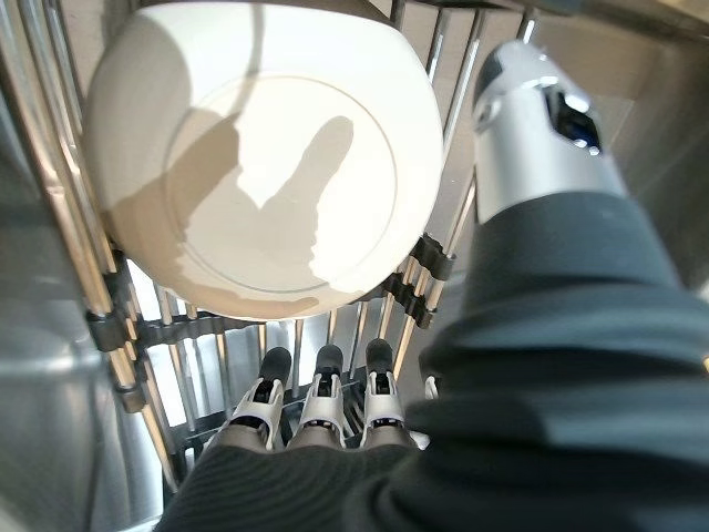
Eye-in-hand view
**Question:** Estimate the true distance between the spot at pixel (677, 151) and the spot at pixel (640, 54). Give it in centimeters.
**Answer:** My estimate is 14.1 centimeters.

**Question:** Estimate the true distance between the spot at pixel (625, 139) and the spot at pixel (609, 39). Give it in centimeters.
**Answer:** My estimate is 16.5 centimeters.

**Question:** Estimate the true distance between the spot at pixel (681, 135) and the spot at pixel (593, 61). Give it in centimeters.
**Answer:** My estimate is 17.1 centimeters.

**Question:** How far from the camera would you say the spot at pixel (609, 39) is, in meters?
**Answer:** 0.426 meters or so.

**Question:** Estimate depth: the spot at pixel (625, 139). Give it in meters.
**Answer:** Around 0.526 meters.

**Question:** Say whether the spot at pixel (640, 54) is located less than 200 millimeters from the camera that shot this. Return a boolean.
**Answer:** false

